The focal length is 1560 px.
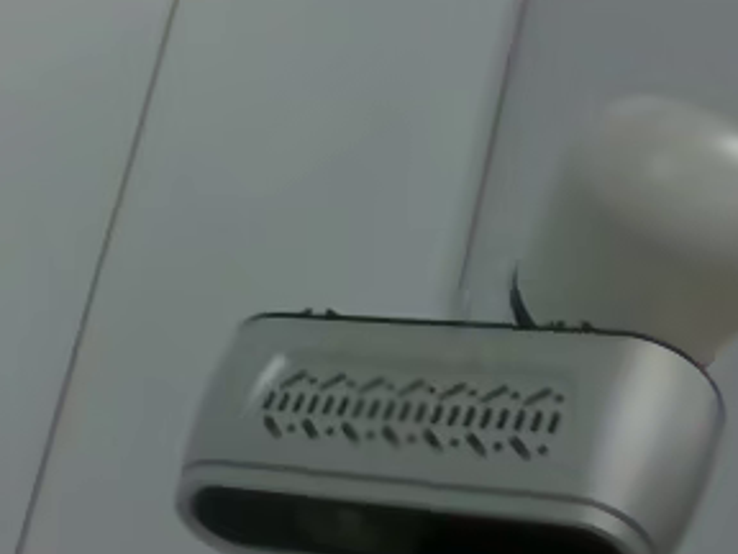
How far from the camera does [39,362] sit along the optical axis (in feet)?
2.175

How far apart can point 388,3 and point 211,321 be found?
25.0 centimetres

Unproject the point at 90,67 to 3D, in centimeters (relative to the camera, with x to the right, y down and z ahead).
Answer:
(-12.2, -9.2, 68.2)

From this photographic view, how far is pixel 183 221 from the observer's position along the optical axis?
753 millimetres

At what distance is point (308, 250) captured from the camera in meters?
0.865

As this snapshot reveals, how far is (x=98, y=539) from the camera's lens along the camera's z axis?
70.9 centimetres

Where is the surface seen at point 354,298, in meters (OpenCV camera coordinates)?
(-0.008, 0.013, 0.916)

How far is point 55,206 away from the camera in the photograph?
0.667 metres

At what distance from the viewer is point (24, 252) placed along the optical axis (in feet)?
2.130

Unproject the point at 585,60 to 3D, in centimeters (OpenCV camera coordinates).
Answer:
(14.5, -14.6, 107.5)

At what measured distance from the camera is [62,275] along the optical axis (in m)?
0.673

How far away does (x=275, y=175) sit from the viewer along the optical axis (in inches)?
32.54

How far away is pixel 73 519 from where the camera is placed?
692 mm
